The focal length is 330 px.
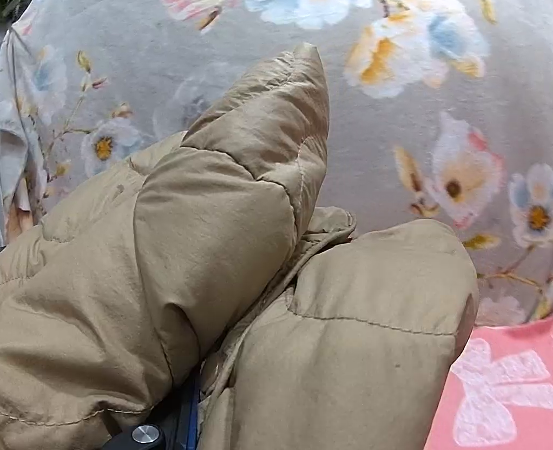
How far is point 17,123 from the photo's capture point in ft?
1.865

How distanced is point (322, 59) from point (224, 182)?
481 millimetres

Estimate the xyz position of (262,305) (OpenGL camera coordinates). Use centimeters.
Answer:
(-0.4, -2.1, -8.8)

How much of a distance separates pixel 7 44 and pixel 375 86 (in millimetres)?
854

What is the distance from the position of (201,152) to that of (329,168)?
450 millimetres

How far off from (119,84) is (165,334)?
0.622 metres

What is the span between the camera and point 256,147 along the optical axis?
0.090m

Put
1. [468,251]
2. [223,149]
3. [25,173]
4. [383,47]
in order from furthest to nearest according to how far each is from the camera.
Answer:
[25,173]
[468,251]
[383,47]
[223,149]

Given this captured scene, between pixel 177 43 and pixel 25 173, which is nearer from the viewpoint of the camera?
pixel 177 43

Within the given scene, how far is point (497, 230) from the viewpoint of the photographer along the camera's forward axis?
52.0 centimetres

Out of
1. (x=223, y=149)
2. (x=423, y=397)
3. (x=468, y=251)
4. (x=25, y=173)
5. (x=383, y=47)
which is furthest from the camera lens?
(x=25, y=173)

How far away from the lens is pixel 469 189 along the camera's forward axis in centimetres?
51.1

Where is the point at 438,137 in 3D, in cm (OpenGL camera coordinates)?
(26.9, 15.2, -49.6)

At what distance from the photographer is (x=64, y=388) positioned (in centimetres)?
6.6

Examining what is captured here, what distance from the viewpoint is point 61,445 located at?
5.7cm

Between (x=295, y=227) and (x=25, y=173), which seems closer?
(x=295, y=227)

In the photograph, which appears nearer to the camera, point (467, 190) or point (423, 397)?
point (423, 397)

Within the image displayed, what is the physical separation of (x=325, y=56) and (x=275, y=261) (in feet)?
1.606

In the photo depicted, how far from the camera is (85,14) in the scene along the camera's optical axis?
0.522 m

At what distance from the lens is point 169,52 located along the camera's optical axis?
518 mm

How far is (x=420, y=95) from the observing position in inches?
19.01

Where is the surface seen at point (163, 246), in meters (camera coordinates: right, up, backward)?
(-0.028, -0.005, -0.079)

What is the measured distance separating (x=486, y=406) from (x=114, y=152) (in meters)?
0.793
